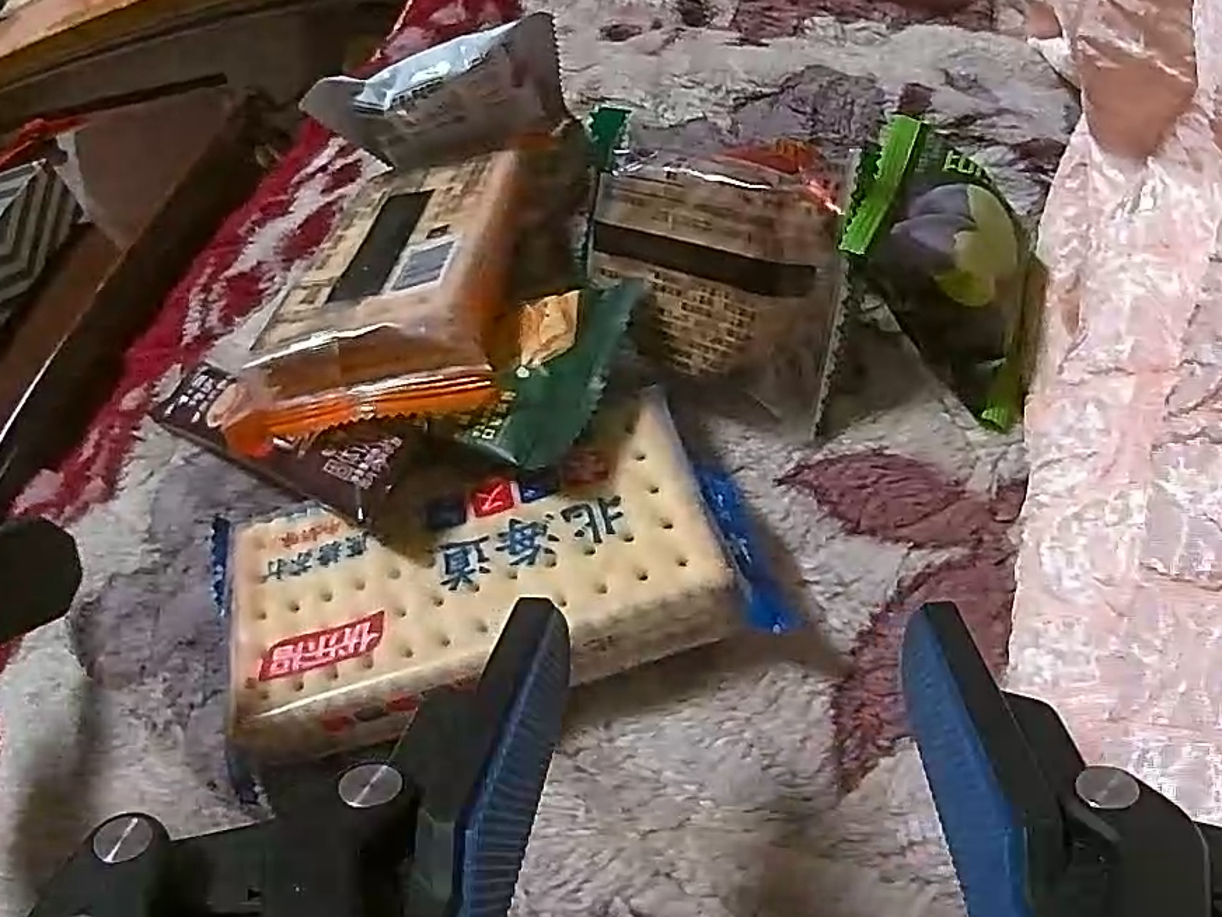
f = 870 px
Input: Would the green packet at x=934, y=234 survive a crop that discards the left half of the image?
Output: yes
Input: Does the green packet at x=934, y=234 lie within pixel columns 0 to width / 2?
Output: no
